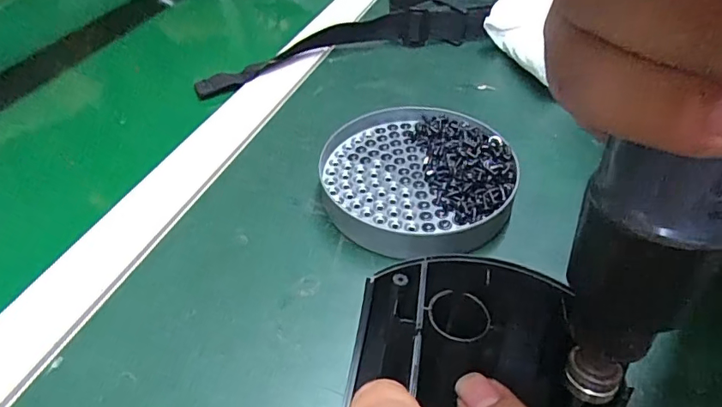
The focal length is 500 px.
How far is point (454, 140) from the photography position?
1.004ft

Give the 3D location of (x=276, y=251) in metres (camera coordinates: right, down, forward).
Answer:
(-0.046, 0.026, 0.272)

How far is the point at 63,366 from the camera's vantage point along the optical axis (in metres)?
0.223

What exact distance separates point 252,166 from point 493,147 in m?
0.154

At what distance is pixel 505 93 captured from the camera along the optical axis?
1.256 ft

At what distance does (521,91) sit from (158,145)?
0.820m

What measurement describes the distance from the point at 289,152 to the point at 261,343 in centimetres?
14.7

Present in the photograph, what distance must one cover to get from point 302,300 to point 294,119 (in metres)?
0.163

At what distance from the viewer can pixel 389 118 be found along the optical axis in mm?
332

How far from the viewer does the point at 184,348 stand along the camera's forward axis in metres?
0.229

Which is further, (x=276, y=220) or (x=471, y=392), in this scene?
(x=276, y=220)

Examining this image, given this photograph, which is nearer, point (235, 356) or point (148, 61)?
point (235, 356)

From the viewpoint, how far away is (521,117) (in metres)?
0.357

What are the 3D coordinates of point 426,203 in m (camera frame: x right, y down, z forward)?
(0.037, 0.000, 0.279)

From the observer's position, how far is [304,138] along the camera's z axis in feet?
1.140

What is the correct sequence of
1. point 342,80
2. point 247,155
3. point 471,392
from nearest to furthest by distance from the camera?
point 471,392
point 247,155
point 342,80

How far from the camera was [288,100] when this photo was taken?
1.260 feet

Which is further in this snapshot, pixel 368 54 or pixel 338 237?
pixel 368 54

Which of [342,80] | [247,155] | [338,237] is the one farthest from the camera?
[342,80]

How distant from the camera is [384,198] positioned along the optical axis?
0.284 meters

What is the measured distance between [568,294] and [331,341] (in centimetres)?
10.7

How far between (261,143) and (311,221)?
0.087 meters

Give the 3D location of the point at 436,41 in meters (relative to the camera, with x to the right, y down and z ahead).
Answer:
(0.066, -0.141, 0.436)
